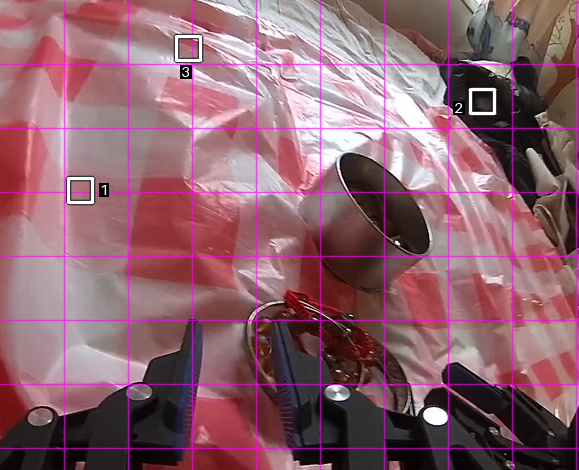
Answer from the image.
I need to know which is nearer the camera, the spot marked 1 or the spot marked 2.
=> The spot marked 1
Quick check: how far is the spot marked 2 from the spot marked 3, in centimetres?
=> About 88.5 cm
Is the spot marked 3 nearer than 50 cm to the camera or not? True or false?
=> True
